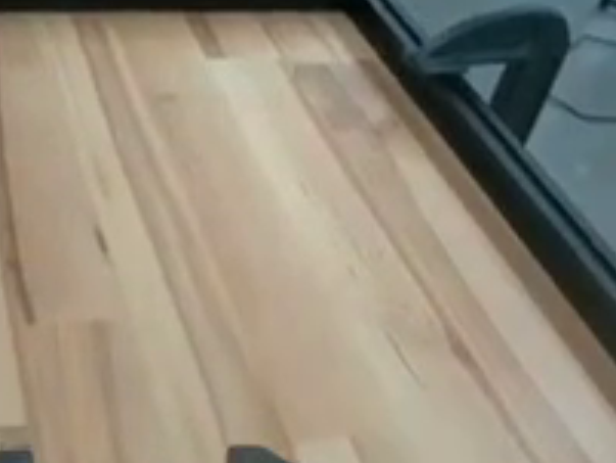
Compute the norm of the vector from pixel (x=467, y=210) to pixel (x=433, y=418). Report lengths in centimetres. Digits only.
14.6
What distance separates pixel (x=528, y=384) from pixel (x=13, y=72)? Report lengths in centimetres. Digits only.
30.0
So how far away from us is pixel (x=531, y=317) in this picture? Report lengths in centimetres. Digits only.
47.1
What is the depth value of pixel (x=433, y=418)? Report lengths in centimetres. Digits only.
40.6
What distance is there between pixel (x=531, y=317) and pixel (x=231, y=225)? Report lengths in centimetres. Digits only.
13.6
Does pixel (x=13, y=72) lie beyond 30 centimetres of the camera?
Yes
